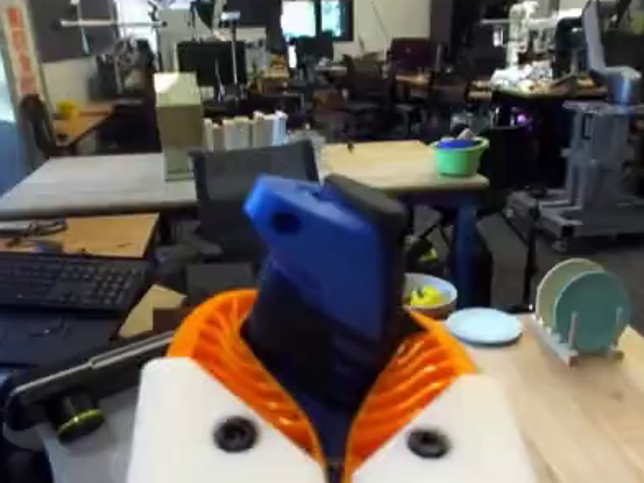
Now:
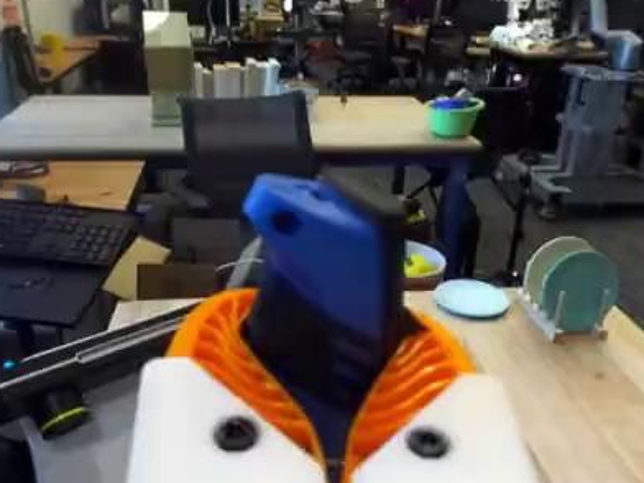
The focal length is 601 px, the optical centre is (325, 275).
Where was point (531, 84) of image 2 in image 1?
[534, 123]
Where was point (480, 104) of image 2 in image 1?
[484, 142]
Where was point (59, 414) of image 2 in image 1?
[75, 416]
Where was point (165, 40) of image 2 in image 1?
[175, 98]
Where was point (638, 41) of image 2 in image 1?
[636, 76]
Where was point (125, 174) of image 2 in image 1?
[140, 226]
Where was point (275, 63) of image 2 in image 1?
[282, 115]
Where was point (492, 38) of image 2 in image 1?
[493, 82]
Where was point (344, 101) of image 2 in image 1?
[350, 147]
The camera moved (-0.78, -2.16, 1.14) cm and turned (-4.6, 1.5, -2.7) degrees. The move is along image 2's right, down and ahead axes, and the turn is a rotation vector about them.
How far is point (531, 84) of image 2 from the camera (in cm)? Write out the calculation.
In image 1: (534, 123)
Lens distortion: small
Without the rotation = (534, 123) rotated by (4.6, -1.5, 2.7) degrees = (529, 82)
Disparity in x = 529 − 531 = -2 px, too small to triangulate
Depth ≈ 448.2 cm
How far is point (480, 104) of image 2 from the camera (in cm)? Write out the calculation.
In image 1: (484, 142)
Lens distortion: small
Without the rotation = (484, 142) rotated by (4.6, -1.5, 2.7) degrees = (478, 99)
Disparity in y = 99 − 104 = -5 px, too small to triangulate
Depth ≈ 242.4 cm
